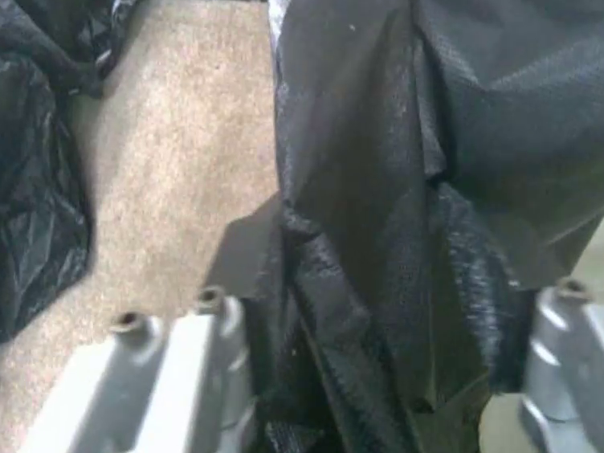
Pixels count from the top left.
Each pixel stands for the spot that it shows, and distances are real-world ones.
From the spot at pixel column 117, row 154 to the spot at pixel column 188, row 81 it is 5.7 in.
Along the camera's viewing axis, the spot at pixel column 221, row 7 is 26.7 in out.
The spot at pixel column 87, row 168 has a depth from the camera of 26.3 in.
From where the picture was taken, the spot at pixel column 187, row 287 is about 21.4 in away.
